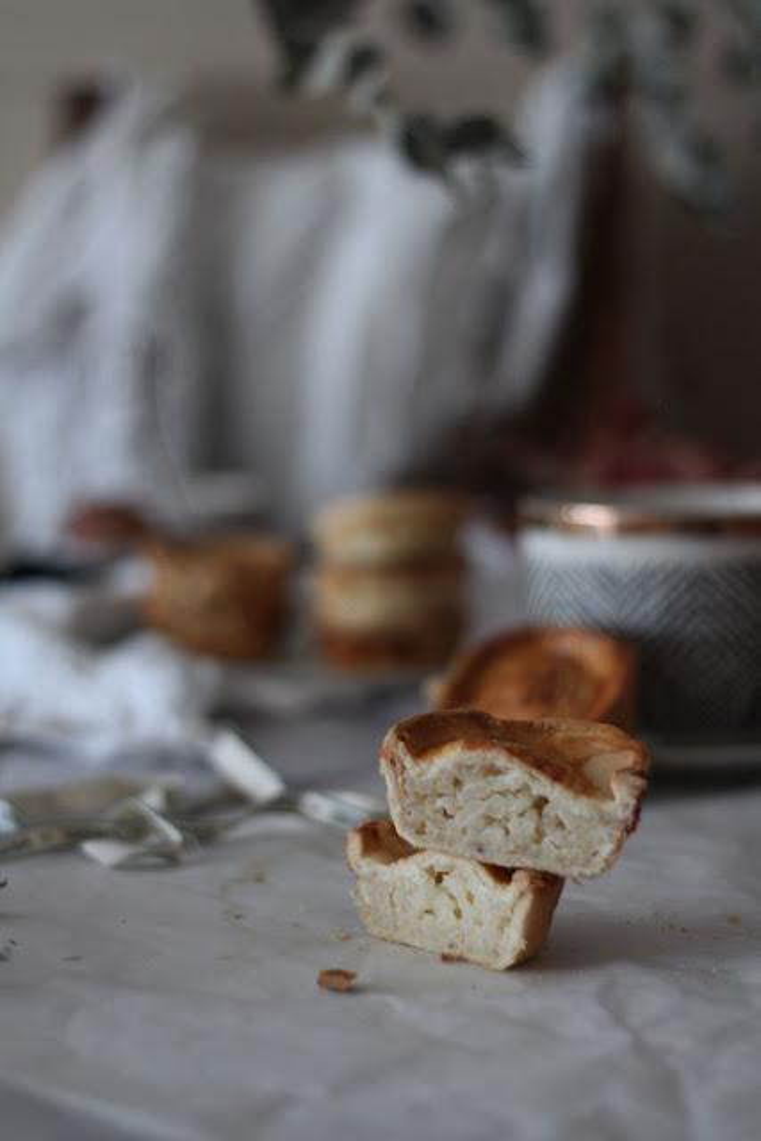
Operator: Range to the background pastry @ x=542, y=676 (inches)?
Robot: It's roughly 29 in from the lens.
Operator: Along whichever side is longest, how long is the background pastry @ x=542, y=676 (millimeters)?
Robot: It comes to about 64 mm.
